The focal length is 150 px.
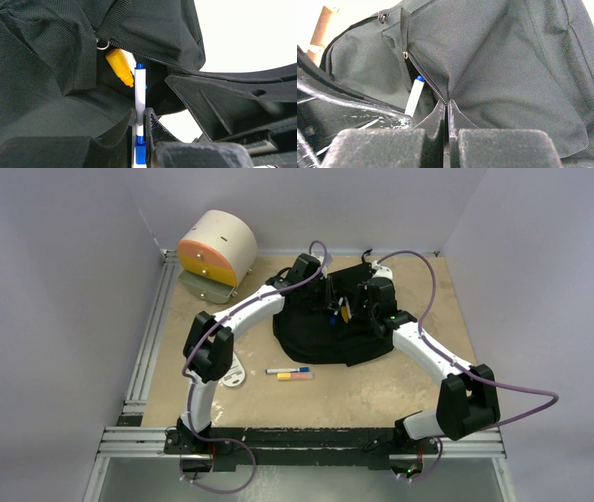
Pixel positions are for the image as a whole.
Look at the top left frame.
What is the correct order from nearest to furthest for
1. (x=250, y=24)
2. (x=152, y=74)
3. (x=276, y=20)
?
1. (x=152, y=74)
2. (x=276, y=20)
3. (x=250, y=24)

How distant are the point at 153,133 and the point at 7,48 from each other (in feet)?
0.416

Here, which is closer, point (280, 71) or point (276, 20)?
point (280, 71)

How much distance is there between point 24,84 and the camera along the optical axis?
0.477 ft

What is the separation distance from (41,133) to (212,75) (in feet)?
0.664

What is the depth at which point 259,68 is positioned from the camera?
1.663 ft

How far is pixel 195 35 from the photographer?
28.2cm

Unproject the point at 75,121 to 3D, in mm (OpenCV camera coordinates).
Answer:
(-99, 47, 196)

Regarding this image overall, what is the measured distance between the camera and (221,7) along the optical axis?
1.403 ft

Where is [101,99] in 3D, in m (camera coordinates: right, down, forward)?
(-0.060, 0.017, 0.185)

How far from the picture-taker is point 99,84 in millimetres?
189

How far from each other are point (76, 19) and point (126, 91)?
0.134 metres

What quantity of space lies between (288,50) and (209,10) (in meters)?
0.263

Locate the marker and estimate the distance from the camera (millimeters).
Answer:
(140, 94), 137 millimeters

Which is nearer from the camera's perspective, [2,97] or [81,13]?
[81,13]

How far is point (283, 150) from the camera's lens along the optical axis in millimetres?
105

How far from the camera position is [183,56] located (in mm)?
224

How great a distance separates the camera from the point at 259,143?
11.2 cm
